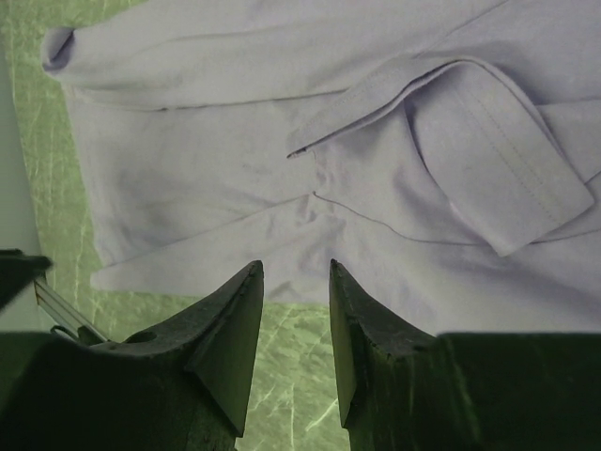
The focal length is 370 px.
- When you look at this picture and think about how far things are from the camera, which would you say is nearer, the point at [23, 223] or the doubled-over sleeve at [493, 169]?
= doubled-over sleeve at [493, 169]
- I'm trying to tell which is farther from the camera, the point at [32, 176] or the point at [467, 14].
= point at [32, 176]
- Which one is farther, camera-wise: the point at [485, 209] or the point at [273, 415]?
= point at [273, 415]
